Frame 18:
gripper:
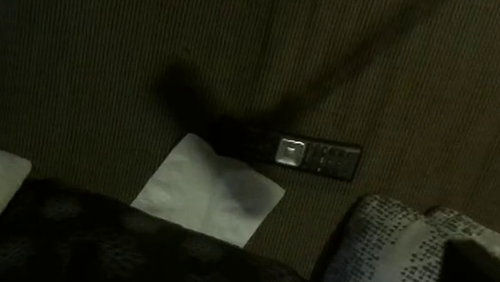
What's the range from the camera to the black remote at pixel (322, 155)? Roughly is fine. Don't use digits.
thirty-four inches
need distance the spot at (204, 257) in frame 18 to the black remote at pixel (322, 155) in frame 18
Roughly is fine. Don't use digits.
eight inches
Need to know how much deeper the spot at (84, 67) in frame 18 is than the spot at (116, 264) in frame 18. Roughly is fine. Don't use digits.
five inches
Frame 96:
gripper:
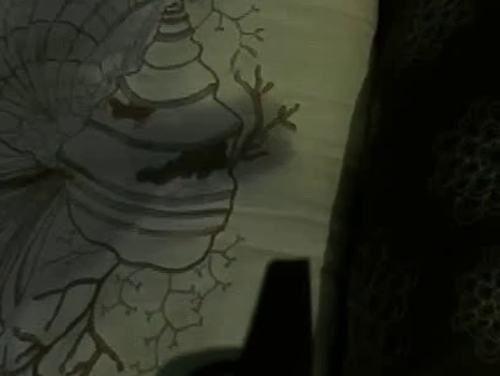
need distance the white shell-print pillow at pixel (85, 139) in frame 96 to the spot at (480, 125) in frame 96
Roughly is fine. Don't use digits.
ten inches
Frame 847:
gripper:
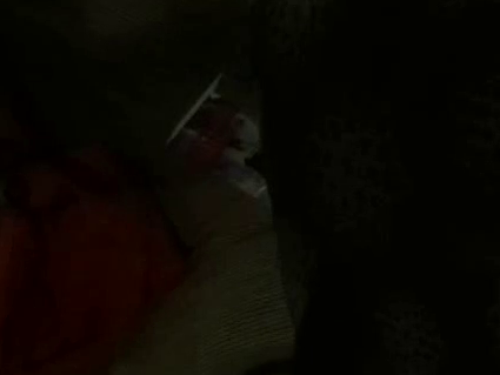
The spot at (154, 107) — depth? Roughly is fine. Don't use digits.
thirty-four inches
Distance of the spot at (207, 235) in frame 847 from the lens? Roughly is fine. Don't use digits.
thirty-eight inches
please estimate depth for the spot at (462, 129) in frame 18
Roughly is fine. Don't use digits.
thirty-five inches
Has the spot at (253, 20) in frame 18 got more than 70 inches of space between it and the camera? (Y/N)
N
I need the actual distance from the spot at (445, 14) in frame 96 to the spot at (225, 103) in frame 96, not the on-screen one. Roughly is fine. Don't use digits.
six inches
